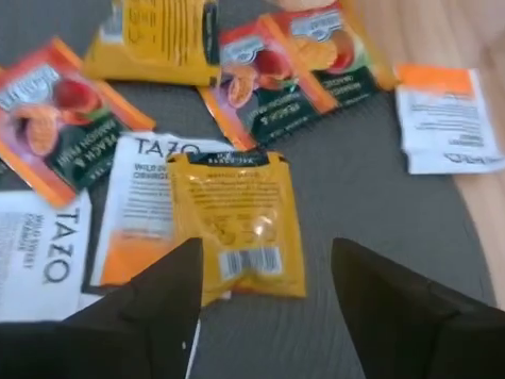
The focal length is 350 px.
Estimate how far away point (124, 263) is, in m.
0.155
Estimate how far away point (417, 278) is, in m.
0.077
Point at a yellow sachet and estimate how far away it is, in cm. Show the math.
Position in the image: (238, 223)
Opposite edges: (230, 153), (243, 290)
Apparent size = sqrt((243 - 230)^2 + (290 - 153)^2) = 138 px
Actual size ≈ 6.9 cm
Depth = focal length * actual size / apparent size = 350 * 6.9 / 138 = 17.5 cm
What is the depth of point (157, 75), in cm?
18.7
